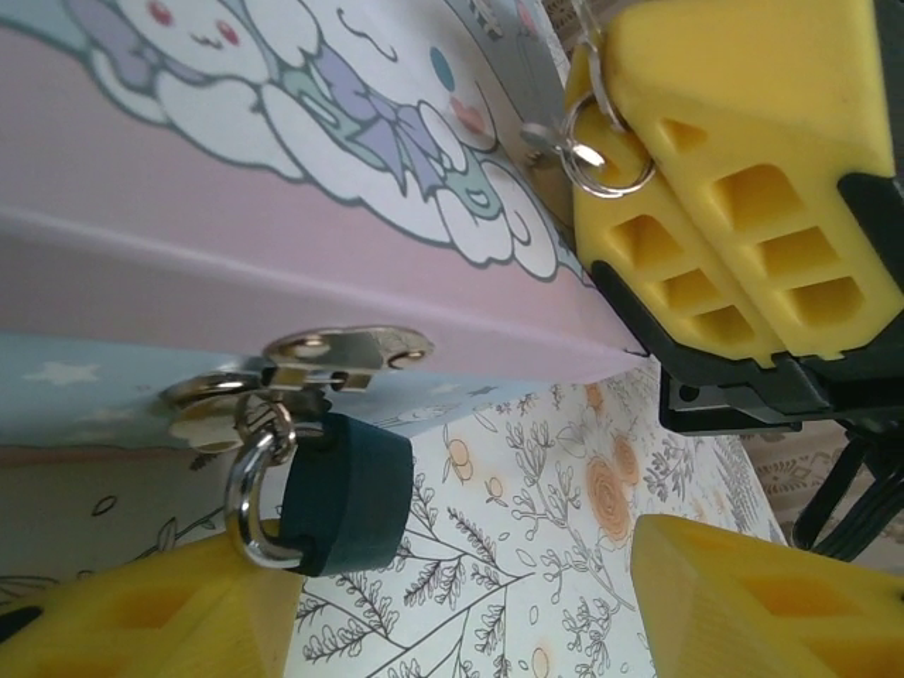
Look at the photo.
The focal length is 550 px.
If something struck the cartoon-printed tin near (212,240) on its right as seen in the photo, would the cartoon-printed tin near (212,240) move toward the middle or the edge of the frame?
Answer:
the edge
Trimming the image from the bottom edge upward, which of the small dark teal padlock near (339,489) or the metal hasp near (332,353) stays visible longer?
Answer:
the metal hasp
